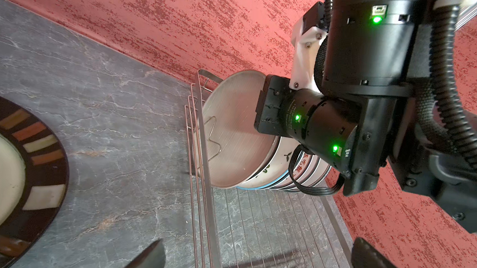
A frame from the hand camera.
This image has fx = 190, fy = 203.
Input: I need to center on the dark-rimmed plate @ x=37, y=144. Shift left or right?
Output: Left
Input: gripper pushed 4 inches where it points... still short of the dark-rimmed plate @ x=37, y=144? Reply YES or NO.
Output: YES
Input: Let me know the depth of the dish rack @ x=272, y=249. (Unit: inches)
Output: Approximately 15.9 inches
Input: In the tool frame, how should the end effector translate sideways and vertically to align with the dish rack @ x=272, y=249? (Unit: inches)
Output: 1.3 inches to the right / 11.2 inches down
